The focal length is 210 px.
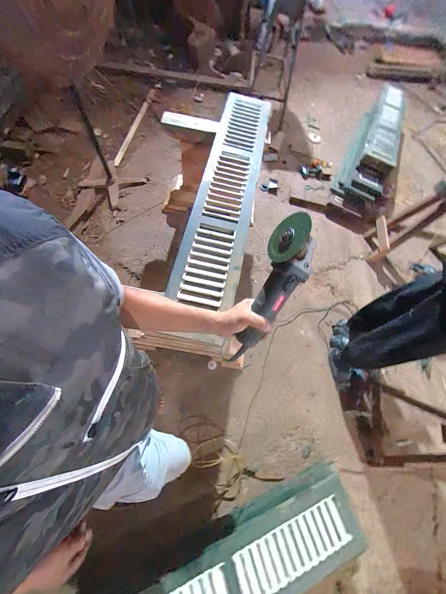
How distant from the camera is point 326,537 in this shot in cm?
94.7

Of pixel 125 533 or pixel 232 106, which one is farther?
pixel 232 106

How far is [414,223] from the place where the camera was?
5.140 ft

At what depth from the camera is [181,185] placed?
1637mm

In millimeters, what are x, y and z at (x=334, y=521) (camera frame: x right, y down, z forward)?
(515, 1037, 974)

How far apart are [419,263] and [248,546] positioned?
91.56 inches

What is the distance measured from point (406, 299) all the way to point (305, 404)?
32.18 inches

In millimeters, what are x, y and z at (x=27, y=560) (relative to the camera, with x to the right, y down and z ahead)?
(-175, 235, 188)

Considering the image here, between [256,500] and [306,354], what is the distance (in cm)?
86.2

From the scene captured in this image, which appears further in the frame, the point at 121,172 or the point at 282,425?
the point at 121,172

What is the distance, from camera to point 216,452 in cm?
118.3

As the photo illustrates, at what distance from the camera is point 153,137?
2077 millimetres

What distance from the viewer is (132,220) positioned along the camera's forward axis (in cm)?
161.2

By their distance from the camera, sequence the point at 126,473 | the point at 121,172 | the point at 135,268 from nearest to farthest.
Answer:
1. the point at 126,473
2. the point at 135,268
3. the point at 121,172

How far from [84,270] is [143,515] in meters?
1.493

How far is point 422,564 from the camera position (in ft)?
3.661

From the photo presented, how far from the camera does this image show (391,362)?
1.082 meters

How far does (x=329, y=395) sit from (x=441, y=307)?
0.775 meters

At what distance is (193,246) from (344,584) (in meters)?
1.846

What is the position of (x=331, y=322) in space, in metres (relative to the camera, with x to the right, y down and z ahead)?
(0.812, 0.193, 1.571)

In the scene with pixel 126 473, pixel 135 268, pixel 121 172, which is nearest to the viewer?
pixel 126 473

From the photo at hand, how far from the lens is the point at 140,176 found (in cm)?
180.2

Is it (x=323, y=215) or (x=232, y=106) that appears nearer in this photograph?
(x=232, y=106)
